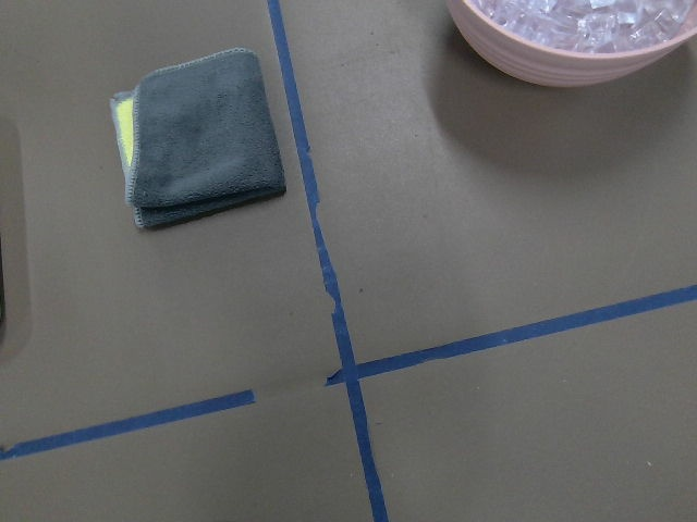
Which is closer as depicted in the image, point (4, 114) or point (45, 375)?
point (45, 375)

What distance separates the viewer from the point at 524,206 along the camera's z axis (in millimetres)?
377

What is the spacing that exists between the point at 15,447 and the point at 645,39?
543 mm

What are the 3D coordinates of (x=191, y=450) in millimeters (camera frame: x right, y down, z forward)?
(-114, 138, 361)

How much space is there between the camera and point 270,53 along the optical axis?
42.5 centimetres

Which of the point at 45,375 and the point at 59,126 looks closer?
the point at 45,375

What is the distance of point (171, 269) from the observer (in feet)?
1.29

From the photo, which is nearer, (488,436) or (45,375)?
(488,436)

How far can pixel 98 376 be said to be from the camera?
379 millimetres

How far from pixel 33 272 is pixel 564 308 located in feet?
1.34

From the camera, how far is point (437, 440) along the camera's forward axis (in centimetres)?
34.8

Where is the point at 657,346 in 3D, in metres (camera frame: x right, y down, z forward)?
(0.213, 0.060, 0.348)

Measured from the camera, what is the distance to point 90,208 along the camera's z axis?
409 millimetres

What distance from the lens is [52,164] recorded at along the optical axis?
422mm

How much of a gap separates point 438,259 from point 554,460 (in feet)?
0.52

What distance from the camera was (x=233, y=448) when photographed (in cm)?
35.9

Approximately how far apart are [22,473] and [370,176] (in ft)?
1.12

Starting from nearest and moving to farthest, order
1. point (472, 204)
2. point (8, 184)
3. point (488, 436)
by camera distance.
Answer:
point (488, 436)
point (472, 204)
point (8, 184)

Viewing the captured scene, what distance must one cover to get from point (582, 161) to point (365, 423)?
0.25 meters

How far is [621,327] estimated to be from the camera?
0.35 metres

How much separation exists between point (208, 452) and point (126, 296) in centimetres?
13.5

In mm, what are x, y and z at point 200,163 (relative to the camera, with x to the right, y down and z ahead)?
(-117, -75, 396)

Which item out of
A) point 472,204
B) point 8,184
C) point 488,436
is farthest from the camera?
point 8,184
